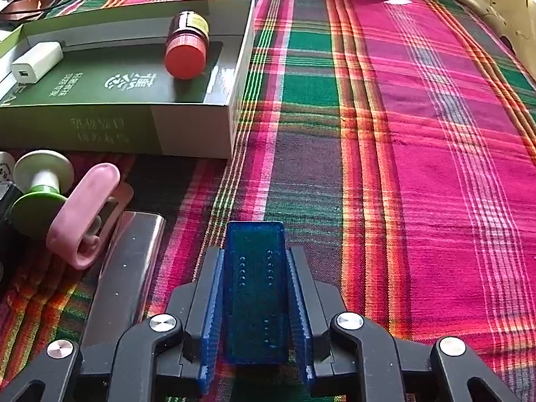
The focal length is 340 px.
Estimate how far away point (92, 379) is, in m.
0.061
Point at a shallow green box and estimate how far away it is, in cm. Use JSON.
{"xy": [110, 94], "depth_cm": 22.3}
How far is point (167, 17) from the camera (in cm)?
26.3
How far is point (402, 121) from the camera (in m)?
0.199
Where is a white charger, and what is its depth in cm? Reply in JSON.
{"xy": [46, 54], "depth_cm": 24.3}
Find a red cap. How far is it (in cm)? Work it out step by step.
Pixel: (187, 49)
Edges: (164, 54), (206, 57)
Size in pixels = √((206 − 164)² + (57 − 54)²) = 42 px
Real size ≈ 2.8 cm
Distance from the camera = focal length × real size ÷ size in pixels = 340 × 2.8 ÷ 42 = 22.7 cm
